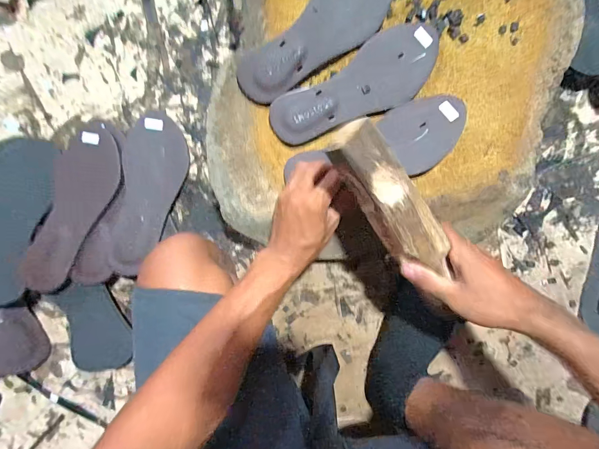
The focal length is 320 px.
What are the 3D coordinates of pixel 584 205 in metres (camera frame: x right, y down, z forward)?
(0.441, -0.029, 0.468)

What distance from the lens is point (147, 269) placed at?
0.41 metres

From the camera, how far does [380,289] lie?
19.73 inches

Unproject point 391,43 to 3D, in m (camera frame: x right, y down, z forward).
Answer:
(0.121, -0.237, 0.402)

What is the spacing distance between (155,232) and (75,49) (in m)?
0.32

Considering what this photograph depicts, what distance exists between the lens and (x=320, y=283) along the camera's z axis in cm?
51.5

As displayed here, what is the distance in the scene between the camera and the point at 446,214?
42.3 centimetres

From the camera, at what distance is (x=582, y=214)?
1.545 feet

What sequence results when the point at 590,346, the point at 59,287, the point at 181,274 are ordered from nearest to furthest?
the point at 590,346, the point at 181,274, the point at 59,287

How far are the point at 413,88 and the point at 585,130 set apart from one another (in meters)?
0.29

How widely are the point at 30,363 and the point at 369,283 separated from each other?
556 mm

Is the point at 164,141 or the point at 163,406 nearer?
the point at 163,406

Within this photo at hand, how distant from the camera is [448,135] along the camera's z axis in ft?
1.30

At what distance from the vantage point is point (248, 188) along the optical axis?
43.5 cm

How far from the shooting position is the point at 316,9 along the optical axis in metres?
0.40

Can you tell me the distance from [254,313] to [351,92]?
0.984 ft

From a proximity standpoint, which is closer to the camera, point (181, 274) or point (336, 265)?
point (181, 274)

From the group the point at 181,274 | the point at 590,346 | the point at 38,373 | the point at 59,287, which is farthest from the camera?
the point at 38,373

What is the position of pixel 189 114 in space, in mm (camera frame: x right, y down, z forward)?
(-174, -176, 517)

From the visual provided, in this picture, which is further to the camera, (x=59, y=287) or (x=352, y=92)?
(x=59, y=287)

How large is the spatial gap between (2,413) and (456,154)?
82.0 centimetres

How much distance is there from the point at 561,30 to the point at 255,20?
0.40 m

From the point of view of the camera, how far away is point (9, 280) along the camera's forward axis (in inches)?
19.82
